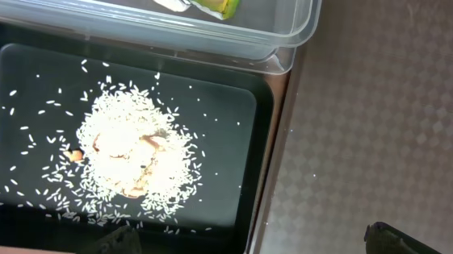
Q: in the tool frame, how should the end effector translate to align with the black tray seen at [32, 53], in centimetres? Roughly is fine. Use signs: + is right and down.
[-21, -4]
